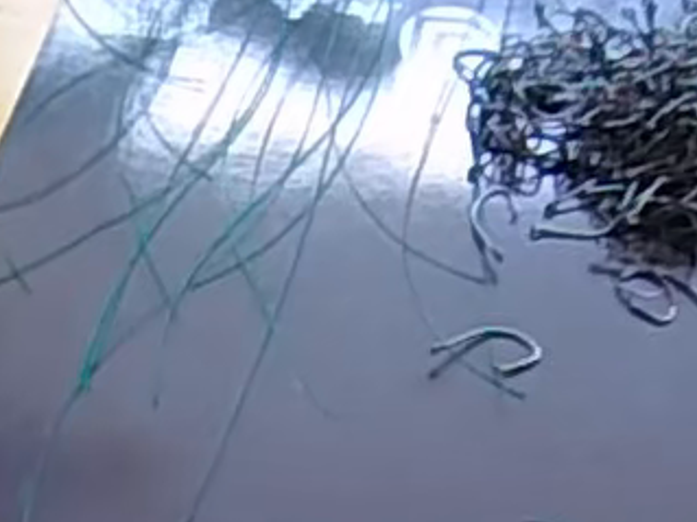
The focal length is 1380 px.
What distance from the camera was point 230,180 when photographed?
1.129 feet

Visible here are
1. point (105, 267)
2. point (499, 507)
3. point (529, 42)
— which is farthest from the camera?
point (529, 42)

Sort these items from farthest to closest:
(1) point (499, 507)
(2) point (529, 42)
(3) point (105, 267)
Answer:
1. (2) point (529, 42)
2. (3) point (105, 267)
3. (1) point (499, 507)

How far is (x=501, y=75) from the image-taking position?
1.177 feet

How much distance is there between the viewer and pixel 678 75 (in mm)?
337

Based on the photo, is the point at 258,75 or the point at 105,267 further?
the point at 258,75

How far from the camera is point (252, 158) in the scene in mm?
348

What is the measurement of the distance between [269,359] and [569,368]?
0.068 m

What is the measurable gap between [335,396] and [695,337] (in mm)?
84

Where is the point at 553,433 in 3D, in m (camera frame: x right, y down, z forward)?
(0.045, 0.038, 0.302)

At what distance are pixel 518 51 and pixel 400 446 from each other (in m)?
0.119

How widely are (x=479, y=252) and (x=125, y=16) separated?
12.1 centimetres

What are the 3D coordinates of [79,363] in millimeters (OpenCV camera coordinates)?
(-61, 23, 314)

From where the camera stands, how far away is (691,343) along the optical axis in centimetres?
31.6

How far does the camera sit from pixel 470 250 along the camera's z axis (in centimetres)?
33.1

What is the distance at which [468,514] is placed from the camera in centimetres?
29.1

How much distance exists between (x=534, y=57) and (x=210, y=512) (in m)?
0.148

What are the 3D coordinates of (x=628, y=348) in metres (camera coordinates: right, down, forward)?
(0.064, 0.020, 0.315)

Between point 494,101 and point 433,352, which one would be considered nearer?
point 433,352

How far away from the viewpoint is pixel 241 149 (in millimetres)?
350

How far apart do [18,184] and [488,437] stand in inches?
5.22

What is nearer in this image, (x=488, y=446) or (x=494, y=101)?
(x=488, y=446)

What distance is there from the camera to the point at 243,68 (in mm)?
366
